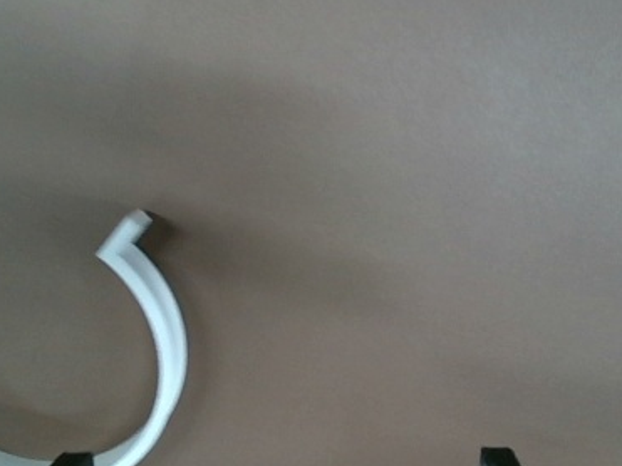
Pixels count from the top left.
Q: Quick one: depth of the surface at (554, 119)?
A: 32.6 centimetres.
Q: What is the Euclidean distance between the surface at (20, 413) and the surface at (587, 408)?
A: 32.0 centimetres.
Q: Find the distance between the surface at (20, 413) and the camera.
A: 37.3 centimetres.
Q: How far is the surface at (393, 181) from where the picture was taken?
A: 33.6 centimetres.
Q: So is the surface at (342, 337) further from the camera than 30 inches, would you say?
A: No.
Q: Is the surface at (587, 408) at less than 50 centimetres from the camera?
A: Yes.
